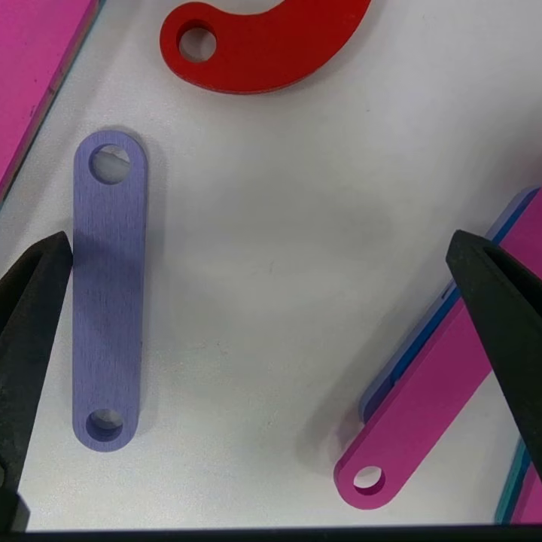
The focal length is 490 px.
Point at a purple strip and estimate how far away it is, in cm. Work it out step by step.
Pixel: (109, 289)
Endpoints: (106, 452), (111, 129)
Apparent size = √((111 − 106)² + (452 − 129)²) = 323 px
True size ≈ 8.8 cm
Distance = focal length × true size ÷ apparent size = 490 × 8.8 ÷ 323 = 13.3 cm
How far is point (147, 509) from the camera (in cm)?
14.8
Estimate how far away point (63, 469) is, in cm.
14.3
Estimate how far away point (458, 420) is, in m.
0.153
